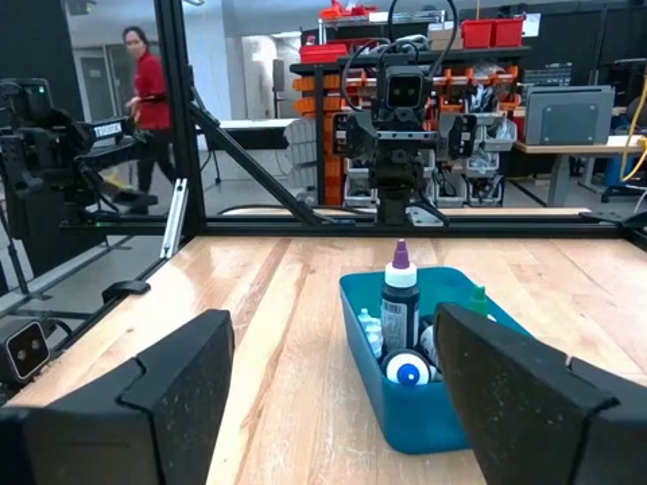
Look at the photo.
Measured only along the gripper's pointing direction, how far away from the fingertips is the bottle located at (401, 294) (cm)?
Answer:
21.3 cm
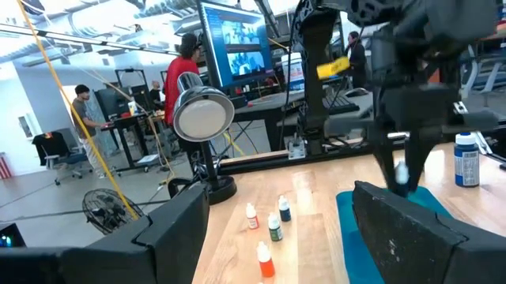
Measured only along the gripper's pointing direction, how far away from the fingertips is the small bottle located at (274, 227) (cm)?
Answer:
25.6 cm
